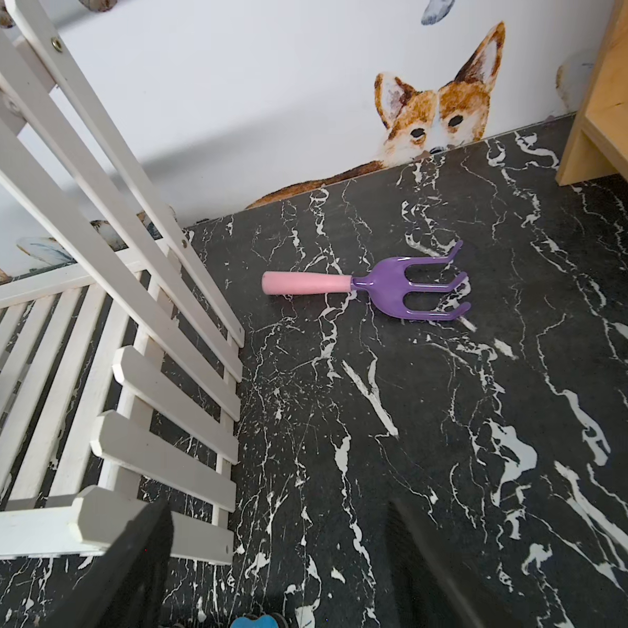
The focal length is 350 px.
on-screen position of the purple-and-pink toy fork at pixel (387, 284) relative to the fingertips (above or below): above
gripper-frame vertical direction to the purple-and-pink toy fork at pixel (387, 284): down
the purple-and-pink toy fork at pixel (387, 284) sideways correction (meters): right: 0.107
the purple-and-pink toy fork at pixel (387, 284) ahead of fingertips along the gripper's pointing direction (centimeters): 27.5
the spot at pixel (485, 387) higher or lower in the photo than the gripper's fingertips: higher
